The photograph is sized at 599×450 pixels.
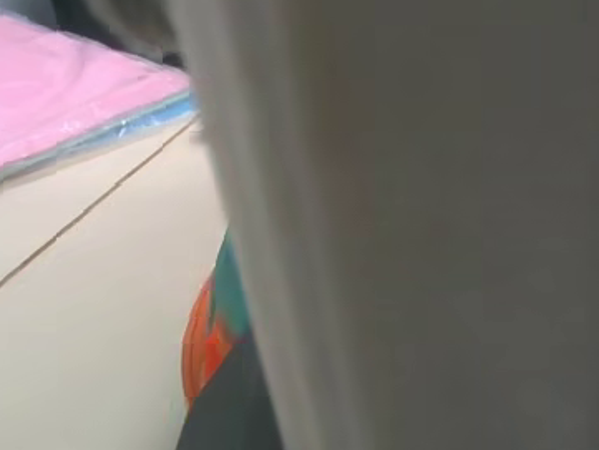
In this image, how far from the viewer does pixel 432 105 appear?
4.3cm

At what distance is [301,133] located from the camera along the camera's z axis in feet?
0.150

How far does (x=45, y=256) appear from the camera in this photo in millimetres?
337

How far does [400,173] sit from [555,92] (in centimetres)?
1.2

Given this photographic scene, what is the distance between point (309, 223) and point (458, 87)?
1.4cm

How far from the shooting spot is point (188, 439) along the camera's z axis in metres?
0.066

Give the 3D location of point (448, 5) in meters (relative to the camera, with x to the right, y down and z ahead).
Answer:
(0.010, -0.014, 0.041)

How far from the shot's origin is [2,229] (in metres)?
0.357

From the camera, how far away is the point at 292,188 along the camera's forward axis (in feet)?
0.156

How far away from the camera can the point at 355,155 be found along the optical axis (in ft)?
0.149

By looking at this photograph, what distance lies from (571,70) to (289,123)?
0.76 inches

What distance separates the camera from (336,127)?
4.5cm

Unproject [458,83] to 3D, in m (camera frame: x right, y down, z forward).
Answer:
(0.011, -0.009, 0.043)

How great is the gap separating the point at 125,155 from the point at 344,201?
391mm

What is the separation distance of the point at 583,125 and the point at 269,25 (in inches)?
0.87

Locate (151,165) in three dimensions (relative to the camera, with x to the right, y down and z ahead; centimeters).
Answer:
(-8.8, -3.6, 40.9)

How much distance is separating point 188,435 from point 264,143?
0.034 metres

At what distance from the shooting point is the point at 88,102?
0.450m
